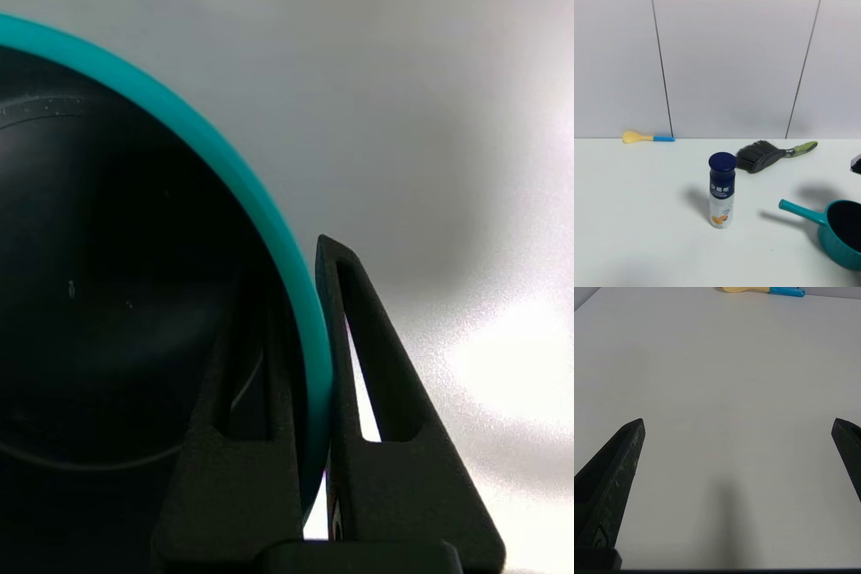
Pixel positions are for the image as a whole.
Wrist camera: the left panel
<question>For the spot at (250,32) and the spot at (91,124), which is farther from the camera?</question>
<answer>The spot at (250,32)</answer>
<question>Give me the direct distance from the spot at (250,32) to the spot at (147,270). Give it in cm. No need to be exact. Write numbers in words.</question>
<answer>Seven centimetres</answer>
<question>How far does the camera sit from the spot at (58,462) (cm)? No need to be exact. Write numbers in words.</question>
<answer>Ten centimetres</answer>
<question>What's nearer the camera in this picture, the spot at (447,313) or the spot at (236,52)?</question>
<answer>The spot at (236,52)</answer>
<question>Quick check: how far is the spot at (91,124) from the spot at (58,462) (cm)? No need to be exact. Write numbers in words.</question>
<answer>Six centimetres</answer>
<question>Estimate the distance between the camera and the spot at (147,270). Give it in cm. No need to be exact. Write numbers in words.</question>
<answer>Ten centimetres</answer>
<question>Estimate how far from the lens the spot at (385,276) is. Give it in cm. No need to be exact. Write numbers in words.</question>
<answer>Fifteen centimetres</answer>
<question>Roughly how far is the spot at (236,52) from the spot at (447,313) in the actual scene (cm)? No need to be exact. Write numbers in words.</question>
<answer>Nine centimetres</answer>
